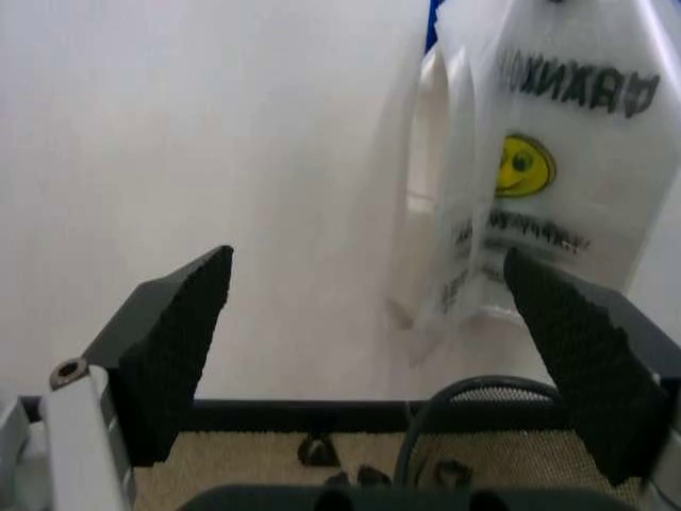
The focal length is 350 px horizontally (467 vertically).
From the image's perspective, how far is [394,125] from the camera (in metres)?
0.43

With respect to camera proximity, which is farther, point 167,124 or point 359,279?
point 359,279

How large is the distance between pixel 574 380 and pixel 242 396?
0.53m

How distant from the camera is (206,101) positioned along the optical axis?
404 millimetres

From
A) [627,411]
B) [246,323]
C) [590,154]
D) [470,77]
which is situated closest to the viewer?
[627,411]

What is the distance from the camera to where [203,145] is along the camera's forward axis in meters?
0.42

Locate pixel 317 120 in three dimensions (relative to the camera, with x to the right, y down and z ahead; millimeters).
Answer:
(-24, -127, 419)

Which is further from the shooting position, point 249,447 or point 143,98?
point 249,447

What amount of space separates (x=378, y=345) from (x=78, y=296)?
1.426ft

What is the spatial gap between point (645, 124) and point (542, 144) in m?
0.10

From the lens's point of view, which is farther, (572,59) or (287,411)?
(287,411)

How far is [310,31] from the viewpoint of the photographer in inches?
15.19

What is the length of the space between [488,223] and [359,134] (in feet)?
0.64

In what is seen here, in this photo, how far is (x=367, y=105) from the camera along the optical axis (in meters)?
0.42

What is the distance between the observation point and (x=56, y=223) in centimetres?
44.0

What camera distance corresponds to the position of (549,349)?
0.10 metres

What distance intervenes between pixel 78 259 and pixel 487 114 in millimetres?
527

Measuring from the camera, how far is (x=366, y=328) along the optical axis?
0.52m

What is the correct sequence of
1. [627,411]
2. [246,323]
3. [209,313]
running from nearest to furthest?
1. [627,411]
2. [209,313]
3. [246,323]

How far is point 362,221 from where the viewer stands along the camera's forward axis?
1.525 feet

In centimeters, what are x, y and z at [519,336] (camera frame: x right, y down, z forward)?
(29.0, 9.2, 54.1)

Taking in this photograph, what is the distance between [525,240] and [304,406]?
379mm

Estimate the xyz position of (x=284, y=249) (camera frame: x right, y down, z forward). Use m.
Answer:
(-0.072, -0.010, 0.471)
